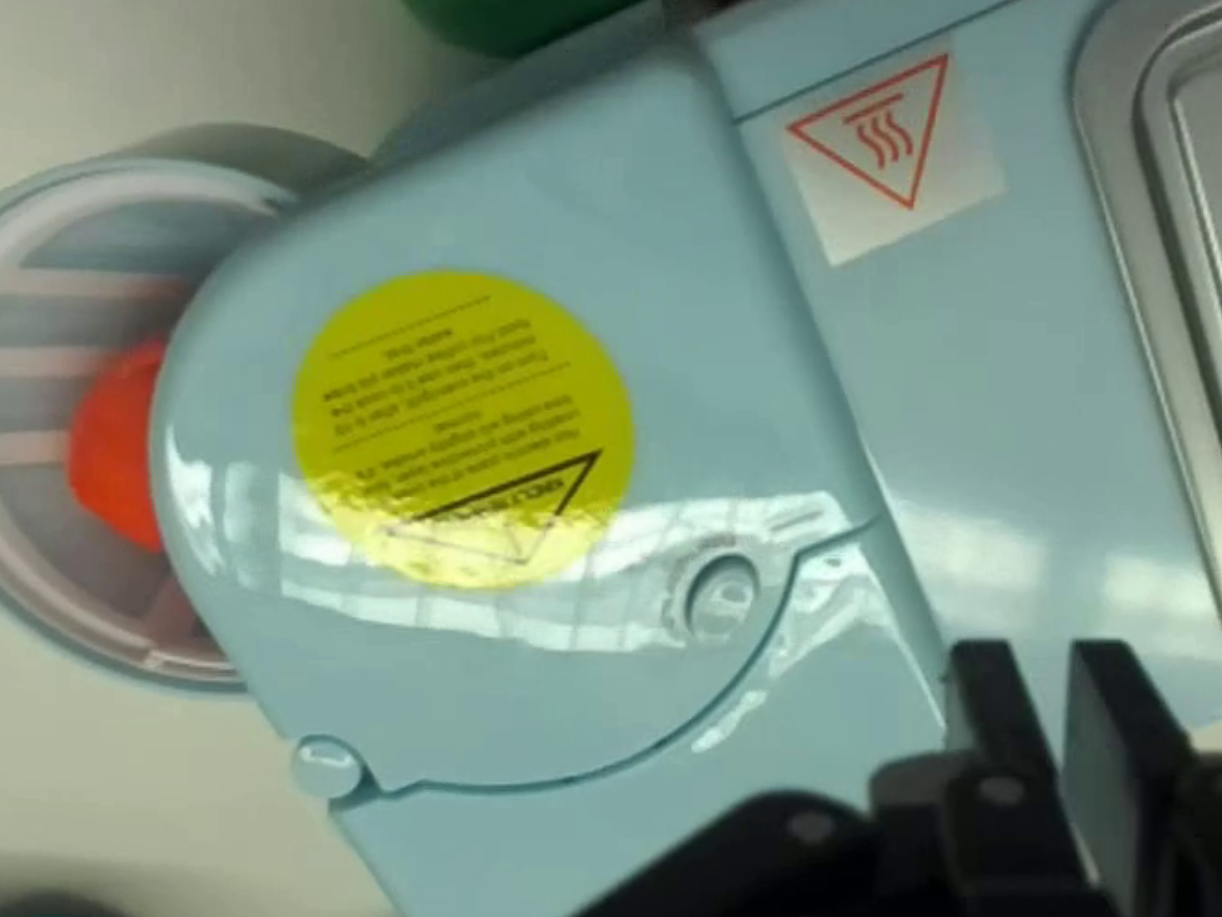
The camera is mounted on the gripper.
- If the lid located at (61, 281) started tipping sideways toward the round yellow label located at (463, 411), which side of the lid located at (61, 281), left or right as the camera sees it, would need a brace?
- right
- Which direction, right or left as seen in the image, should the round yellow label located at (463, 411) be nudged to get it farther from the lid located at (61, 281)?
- right
